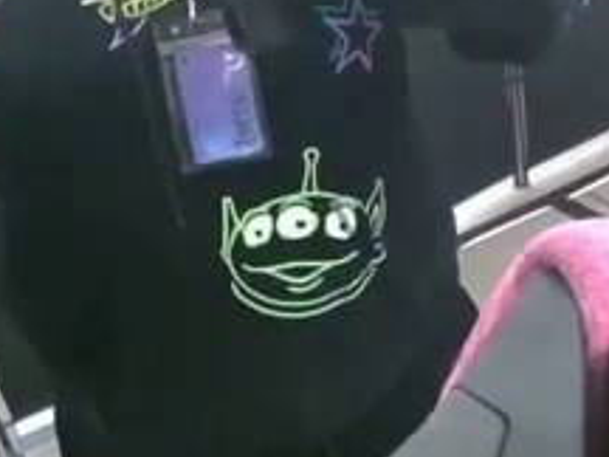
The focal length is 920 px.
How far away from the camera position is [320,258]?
0.691m

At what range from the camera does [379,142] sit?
694 millimetres

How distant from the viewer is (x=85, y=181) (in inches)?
26.18

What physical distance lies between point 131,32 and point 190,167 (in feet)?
0.330

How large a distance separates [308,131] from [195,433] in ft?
0.828

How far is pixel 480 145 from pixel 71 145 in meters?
2.298

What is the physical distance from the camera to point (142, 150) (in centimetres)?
65.7

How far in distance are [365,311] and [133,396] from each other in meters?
0.188

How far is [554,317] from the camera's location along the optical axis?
8.7cm

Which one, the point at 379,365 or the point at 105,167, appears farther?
the point at 379,365

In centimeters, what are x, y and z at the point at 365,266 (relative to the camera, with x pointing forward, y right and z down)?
(70.7, 4.9, 2.9)

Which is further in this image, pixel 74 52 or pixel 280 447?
pixel 280 447

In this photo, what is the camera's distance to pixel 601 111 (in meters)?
2.961

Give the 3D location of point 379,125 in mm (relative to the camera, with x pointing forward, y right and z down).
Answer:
(692, 59, -79)

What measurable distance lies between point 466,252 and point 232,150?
2144mm

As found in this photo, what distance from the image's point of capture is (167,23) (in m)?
0.642

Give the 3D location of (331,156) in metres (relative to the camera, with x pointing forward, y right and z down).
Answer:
(0.675, 0.022, -0.053)

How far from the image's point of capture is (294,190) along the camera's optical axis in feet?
2.207

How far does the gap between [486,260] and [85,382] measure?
6.522 ft

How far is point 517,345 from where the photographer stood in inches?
3.19

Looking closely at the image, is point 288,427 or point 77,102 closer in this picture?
point 77,102
